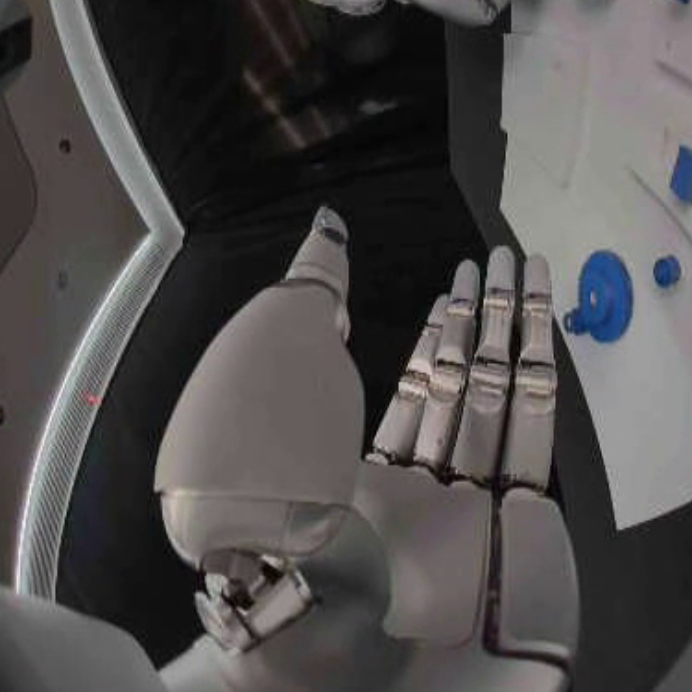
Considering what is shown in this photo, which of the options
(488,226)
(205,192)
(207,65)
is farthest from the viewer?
(205,192)

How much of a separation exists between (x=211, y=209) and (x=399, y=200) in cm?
122.4

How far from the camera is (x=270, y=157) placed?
3.775 feet

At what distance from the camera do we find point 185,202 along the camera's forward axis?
139.1 centimetres

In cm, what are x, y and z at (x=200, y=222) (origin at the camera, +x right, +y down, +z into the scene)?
(-104.3, -67.8, 150.1)

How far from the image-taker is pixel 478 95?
291 mm

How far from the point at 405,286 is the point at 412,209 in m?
0.36

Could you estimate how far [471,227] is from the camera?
2.765 ft

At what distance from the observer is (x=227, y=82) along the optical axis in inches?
33.59

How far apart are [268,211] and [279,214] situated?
0.11 m

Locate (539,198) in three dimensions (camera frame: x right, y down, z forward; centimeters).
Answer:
(22.5, -13.3, 21.2)

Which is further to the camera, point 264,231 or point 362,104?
point 264,231

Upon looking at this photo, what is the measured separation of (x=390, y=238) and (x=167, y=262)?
4.834 feet

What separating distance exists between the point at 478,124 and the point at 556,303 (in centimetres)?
29.1

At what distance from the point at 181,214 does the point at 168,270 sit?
1.140ft

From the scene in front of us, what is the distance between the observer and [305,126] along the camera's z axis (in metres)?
1.01

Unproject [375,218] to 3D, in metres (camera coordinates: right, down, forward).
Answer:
(0.127, -0.447, 1.024)

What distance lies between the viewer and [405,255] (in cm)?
88.3

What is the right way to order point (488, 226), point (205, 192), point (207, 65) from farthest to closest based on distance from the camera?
1. point (205, 192)
2. point (207, 65)
3. point (488, 226)

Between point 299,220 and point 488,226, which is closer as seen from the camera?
point 488,226

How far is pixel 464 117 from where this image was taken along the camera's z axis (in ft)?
1.25

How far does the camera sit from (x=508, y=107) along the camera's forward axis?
216 millimetres
